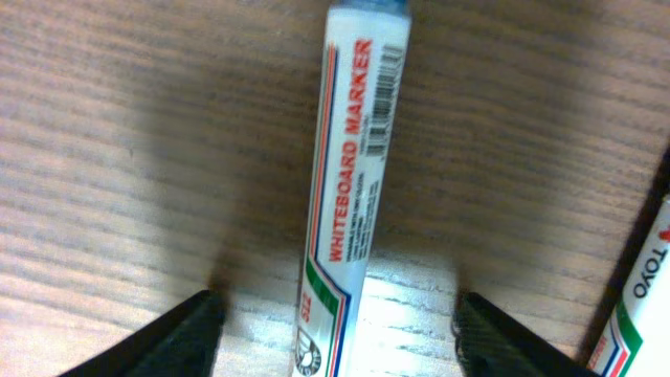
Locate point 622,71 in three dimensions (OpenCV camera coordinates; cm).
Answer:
(6.5, -2.7, 7.6)

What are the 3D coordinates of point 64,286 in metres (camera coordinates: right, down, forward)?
(-0.077, 0.027, 0.095)

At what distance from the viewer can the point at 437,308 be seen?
0.096 m

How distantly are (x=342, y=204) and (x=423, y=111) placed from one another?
30 mm

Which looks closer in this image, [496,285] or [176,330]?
[176,330]

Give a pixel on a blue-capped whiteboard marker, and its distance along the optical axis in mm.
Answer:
(351, 189), 69 mm

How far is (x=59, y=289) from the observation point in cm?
9.5

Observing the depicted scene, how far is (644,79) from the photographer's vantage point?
0.077 metres

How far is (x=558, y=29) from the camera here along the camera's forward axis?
2.90 inches

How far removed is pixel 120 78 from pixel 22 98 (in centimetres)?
2.5

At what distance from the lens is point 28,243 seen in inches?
3.56

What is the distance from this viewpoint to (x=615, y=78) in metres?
0.077

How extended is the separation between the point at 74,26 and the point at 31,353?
96 mm

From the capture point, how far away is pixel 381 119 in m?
0.065

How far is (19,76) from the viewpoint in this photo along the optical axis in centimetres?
7.7
